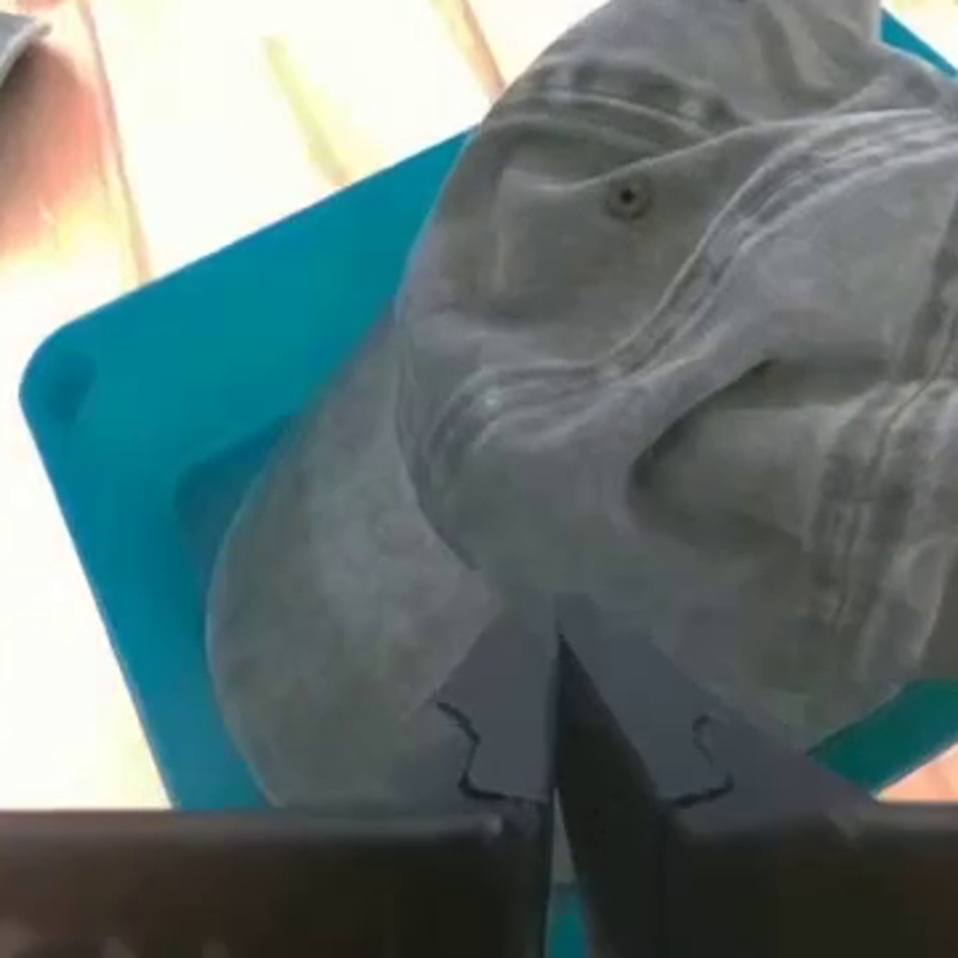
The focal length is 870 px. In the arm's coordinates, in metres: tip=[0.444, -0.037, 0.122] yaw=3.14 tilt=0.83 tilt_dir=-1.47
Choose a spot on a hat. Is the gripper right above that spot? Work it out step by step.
Hat: pixel (799, 349)
Where the gripper would land: (565, 779)
Error right in the picture ~ 0.039 m
Error up in the picture ~ 0.045 m
Picture right, in the arm's axes = (cos(yaw), sin(yaw)) = (cos(3.14), sin(3.14)) = (-1.000, 0.002)
Picture up, in the arm's axes = (-sin(yaw), cos(yaw)) = (-0.002, -1.000)
Move = error right * picture right + error up * picture up = 0.039 * (-1.000, 0.002) + 0.045 * (-0.002, -1.000) = (-0.039, -0.045) m
New position = tip + move = (0.444, -0.037) + (-0.039, -0.045) = (0.405, -0.082) m
Distance to move = sqrt((-0.039)**2 + (-0.045)**2) = 0.060 m
Lined up (within 0.02 m)? 0.060 >= 0.02, so no
